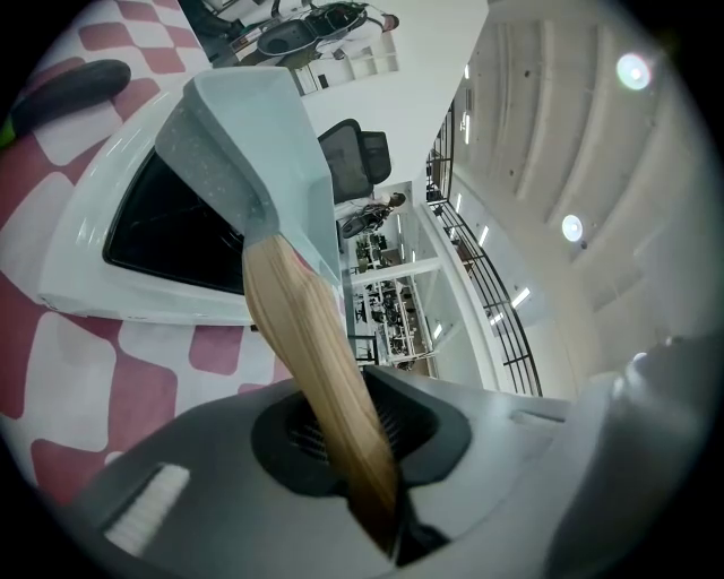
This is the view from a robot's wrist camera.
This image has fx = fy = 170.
Input: How far is point column 473, row 308 from me, looking through this camera?
Output: 315 cm
Input: Which one is closer up, point column 458, row 158 or point column 212, row 336?
Output: Point column 212, row 336
Input: what's the real distance point column 473, row 308 to point column 431, row 186
Output: 399 cm
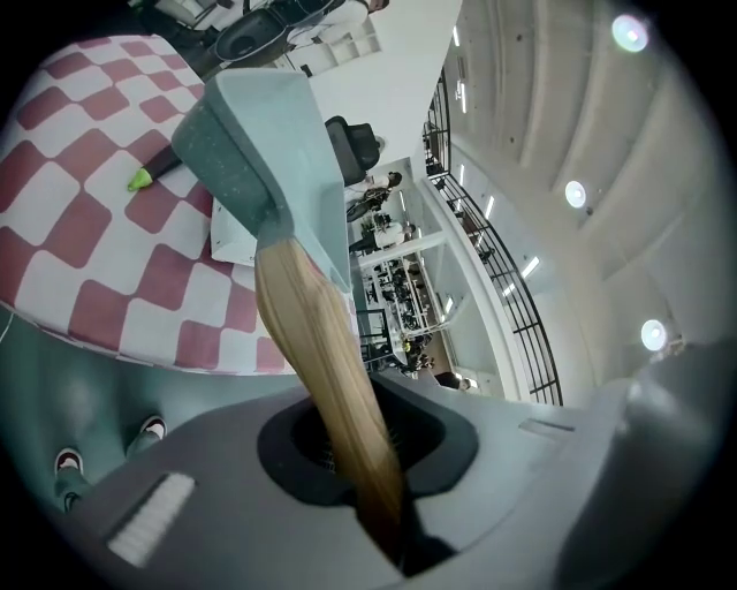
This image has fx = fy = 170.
Input: How far is point column 363, row 327 from me, looking through this camera?
Output: 358 cm
Input: Which one is closer up, point column 415, row 163 or point column 473, row 296?
Output: Point column 473, row 296
Input: what's the real distance point column 525, row 322 to point column 455, row 206
Output: 366 cm
